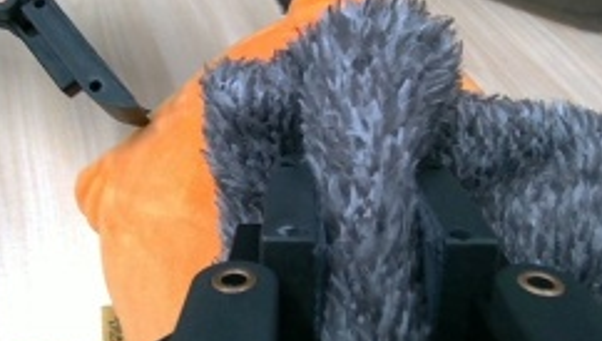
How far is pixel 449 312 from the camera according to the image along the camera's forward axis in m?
0.072

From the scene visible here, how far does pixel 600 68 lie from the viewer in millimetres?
286

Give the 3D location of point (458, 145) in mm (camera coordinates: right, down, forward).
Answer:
(27, -4, 93)

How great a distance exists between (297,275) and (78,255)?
18.5 cm

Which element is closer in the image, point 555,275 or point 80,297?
point 555,275

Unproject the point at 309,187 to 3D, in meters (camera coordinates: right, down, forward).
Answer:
(0.001, 0.003, 0.083)

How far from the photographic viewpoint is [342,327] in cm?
7.3

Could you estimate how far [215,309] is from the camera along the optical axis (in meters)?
0.062

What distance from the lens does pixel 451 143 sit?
3.62 inches

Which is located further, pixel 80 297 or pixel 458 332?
pixel 80 297

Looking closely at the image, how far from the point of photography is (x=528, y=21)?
1.031 feet

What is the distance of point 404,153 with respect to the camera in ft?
0.263

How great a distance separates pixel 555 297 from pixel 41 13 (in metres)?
0.139

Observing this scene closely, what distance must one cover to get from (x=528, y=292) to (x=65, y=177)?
0.234 m

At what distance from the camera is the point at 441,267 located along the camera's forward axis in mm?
70

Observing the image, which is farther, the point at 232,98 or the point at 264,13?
the point at 264,13

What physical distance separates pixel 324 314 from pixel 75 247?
186mm

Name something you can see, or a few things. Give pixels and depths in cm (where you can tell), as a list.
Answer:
- grey cloth (371, 105): 8.2 cm
- orange ball (148, 192)
